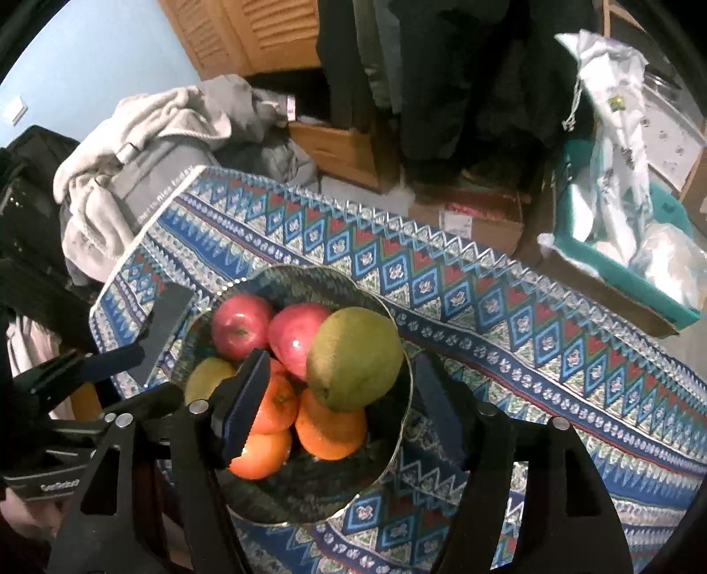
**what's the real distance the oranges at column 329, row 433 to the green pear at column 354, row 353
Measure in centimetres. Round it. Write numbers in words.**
Seven centimetres.

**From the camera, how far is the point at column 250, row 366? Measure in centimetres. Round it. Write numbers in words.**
Ten centimetres.

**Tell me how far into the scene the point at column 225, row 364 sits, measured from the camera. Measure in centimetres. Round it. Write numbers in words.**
Twenty-four centimetres.

